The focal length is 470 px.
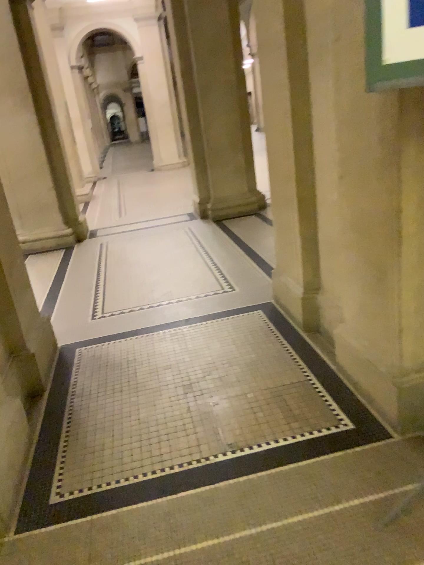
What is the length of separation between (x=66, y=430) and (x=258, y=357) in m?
1.16

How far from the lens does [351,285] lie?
7.51 feet

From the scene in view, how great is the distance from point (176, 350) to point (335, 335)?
1.03m

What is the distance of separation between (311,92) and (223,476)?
1972 millimetres

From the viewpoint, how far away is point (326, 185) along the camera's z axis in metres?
2.53

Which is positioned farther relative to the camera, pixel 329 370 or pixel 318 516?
pixel 329 370

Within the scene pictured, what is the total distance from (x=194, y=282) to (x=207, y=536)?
8.90 feet

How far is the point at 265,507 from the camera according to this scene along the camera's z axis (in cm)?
176

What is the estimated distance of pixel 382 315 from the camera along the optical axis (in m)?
2.01

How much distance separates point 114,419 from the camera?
2.42 metres

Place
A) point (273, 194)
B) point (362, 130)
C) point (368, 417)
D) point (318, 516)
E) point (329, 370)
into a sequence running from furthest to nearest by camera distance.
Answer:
point (273, 194), point (329, 370), point (368, 417), point (362, 130), point (318, 516)

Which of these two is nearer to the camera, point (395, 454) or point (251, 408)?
point (395, 454)

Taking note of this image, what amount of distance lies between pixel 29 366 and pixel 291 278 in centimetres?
176

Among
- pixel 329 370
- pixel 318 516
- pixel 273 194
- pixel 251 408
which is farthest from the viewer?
pixel 273 194

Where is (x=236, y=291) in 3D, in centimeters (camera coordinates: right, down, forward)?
(21, 13, 392)

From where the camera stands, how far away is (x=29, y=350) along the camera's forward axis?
109 inches

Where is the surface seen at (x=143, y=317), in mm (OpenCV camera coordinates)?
(-525, 323, 3643)

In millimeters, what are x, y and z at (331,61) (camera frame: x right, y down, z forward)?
(550, -982, 2141)

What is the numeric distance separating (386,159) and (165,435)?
5.14 ft

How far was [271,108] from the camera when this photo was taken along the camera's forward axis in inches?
111

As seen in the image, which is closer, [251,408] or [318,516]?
[318,516]

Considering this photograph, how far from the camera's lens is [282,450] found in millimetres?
2035

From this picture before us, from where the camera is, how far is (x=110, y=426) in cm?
237
